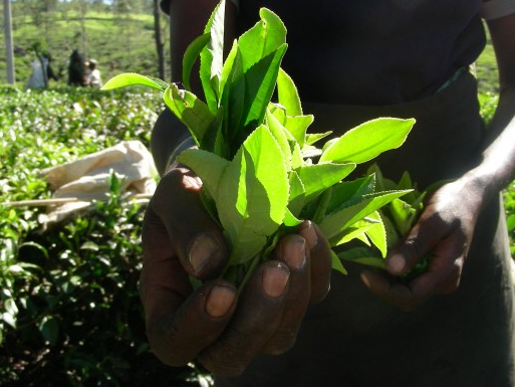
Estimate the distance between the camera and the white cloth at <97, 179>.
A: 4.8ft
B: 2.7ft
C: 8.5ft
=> C
